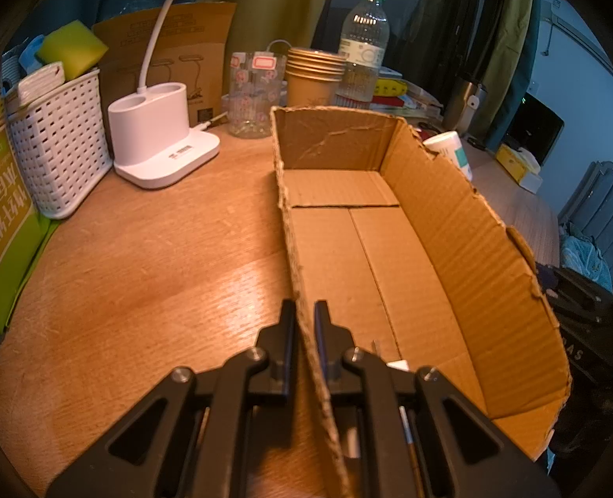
camera distance: pixel (471, 111) less than the open cardboard box seen at (441, 246)? No
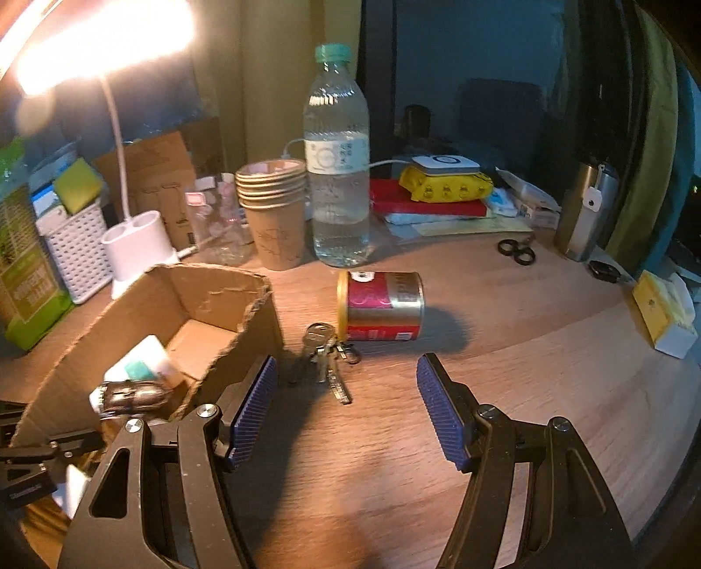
camera distance: pixel (467, 251) less than pixel (396, 118)? Yes
